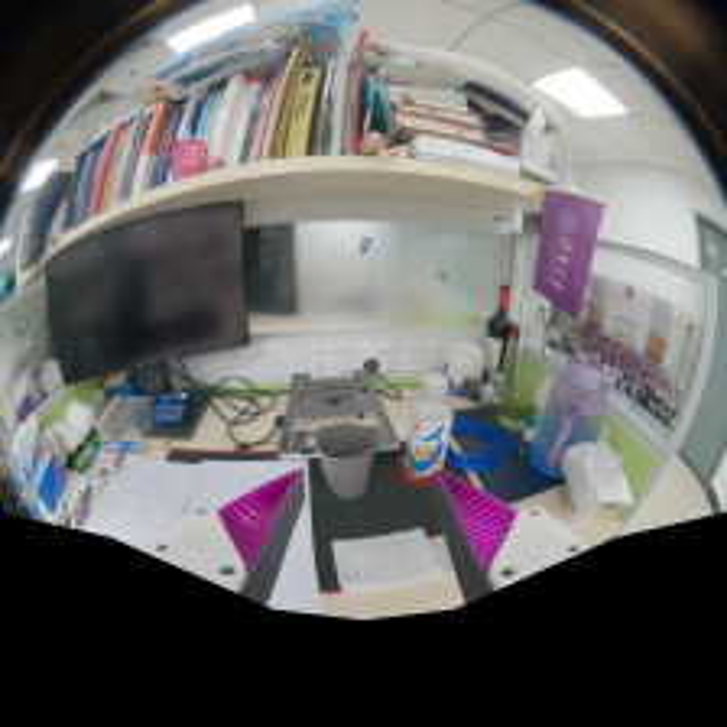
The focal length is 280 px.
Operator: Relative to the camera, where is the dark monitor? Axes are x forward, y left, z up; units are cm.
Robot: (44.0, 45.1, 15.5)
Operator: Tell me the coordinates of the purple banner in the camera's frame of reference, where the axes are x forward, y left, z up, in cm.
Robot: (31.3, -30.7, 17.6)
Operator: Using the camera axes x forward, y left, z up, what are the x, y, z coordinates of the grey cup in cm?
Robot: (35.8, 2.2, -13.7)
